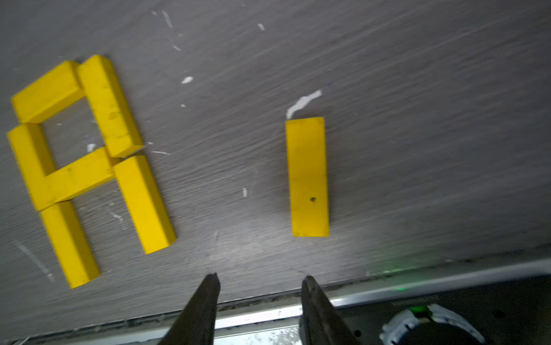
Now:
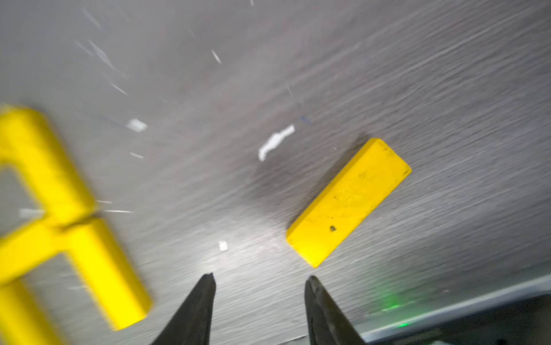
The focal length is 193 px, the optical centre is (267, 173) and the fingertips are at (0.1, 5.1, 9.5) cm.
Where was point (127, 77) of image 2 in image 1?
[183, 36]
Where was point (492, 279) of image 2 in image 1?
[499, 255]
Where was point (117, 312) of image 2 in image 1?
[147, 239]
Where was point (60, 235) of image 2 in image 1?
[110, 166]
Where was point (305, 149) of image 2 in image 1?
[329, 112]
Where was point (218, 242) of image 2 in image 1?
[240, 189]
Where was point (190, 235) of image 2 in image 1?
[217, 180]
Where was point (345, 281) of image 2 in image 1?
[352, 238]
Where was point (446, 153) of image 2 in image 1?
[458, 128]
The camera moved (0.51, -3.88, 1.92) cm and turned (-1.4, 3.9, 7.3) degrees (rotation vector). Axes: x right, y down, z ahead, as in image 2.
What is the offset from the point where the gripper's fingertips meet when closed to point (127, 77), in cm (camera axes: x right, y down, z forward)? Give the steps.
Match in image 1: (183, 36)
Lens distortion: small, but non-square pixels can throw off triangulation
Estimated depth: about 14.2 cm
Right of the camera: about -10.3 cm
Down from the camera: about -6.6 cm
From the fingertips = (right, down, depth) - fingertips = (-10.3, -6.6, 14.2) - (0.1, 5.1, 9.5) = (-10.4, -11.7, 4.7) cm
Between the fingers? no
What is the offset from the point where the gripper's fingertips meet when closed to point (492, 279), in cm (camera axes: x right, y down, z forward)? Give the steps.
Match in image 1: (499, 255)
Lens distortion: small
Corrected for the turn = (499, 255) rotated by (1.4, -3.9, -7.3) degrees = (475, 217)
Shift in y = 217 - 279 = -62 px
Pixels from centre = 217 - 173 = 44 px
Depth = (focal length * move down - pixels from centre * move ahead) / shift = (193 * (-3.88) - 44 * 1.92) / (-62) = (-748.84 - 84.48) / (-62) = -833.32 / (-62) = 13.4 cm
Right of the camera: about 15.7 cm
Down from the camera: about 6.8 cm
From the fingertips = (right, down, depth) - fingertips = (15.7, 6.8, 13.4) - (0.1, 5.1, 9.5) = (15.6, 1.7, 3.9) cm
Between the fingers? no
